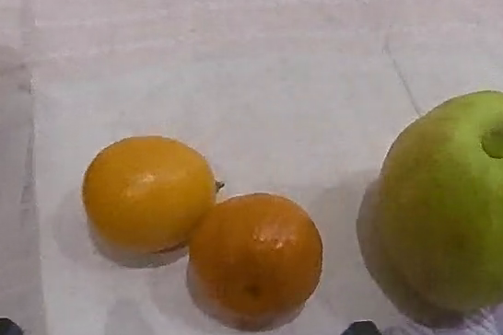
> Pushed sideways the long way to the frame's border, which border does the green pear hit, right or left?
left
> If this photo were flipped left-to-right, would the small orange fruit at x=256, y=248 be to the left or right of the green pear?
right
